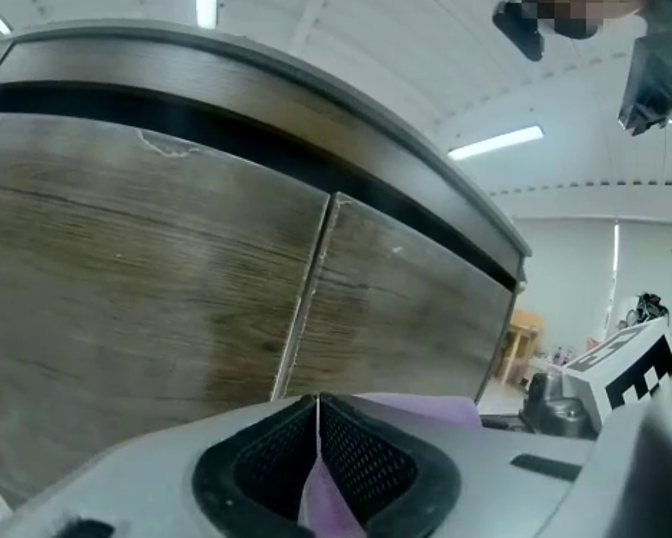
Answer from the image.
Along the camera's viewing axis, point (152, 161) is 10.7 cm out.
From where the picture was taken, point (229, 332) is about 13.9 cm away.
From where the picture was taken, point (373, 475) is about 5.9 cm away.
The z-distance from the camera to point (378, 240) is 19.2 cm.
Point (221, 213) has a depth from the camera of 13.2 cm.
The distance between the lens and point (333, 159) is 16.5 cm.
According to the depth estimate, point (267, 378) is 15.4 cm from the camera.
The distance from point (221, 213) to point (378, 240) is 12.9 cm.
